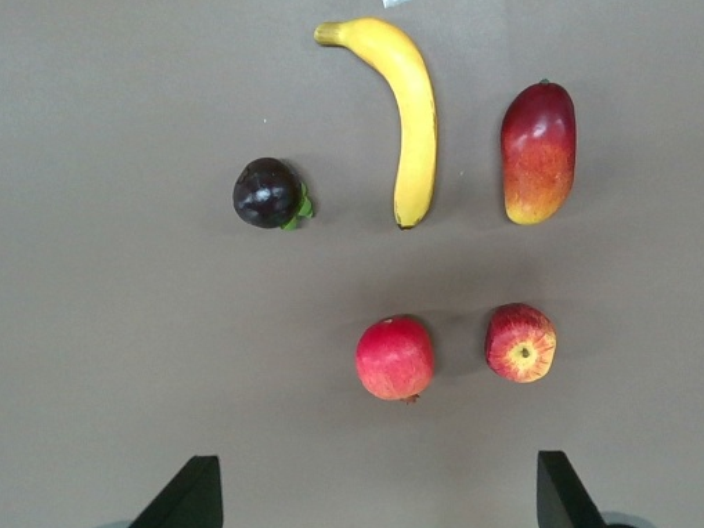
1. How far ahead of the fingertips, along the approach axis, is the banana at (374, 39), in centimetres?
28.7 cm more.
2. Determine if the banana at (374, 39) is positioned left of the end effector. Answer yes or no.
yes
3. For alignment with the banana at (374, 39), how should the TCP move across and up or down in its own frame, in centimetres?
Go 2.4 cm left and 21.9 cm up.
